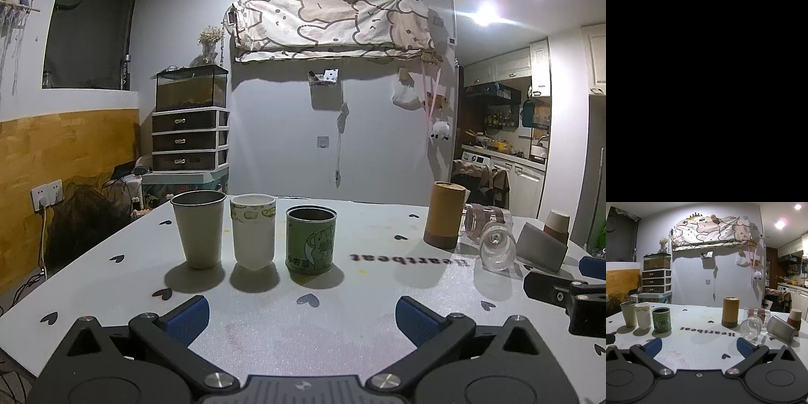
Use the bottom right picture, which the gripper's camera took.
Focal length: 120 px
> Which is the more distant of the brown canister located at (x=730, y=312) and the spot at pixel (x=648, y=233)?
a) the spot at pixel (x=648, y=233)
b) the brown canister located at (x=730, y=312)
a) the spot at pixel (x=648, y=233)
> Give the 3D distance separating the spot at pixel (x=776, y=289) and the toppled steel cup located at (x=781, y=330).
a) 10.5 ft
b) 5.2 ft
a) 10.5 ft
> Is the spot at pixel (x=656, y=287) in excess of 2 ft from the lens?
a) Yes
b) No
a) Yes
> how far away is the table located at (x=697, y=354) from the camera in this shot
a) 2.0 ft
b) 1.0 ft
b) 1.0 ft
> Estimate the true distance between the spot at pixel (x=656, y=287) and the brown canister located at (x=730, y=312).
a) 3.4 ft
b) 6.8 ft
a) 3.4 ft
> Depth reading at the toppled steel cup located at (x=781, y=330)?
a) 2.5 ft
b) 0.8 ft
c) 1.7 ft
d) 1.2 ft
d) 1.2 ft
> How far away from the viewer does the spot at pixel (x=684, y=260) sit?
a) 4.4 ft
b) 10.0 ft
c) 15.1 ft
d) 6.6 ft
a) 4.4 ft
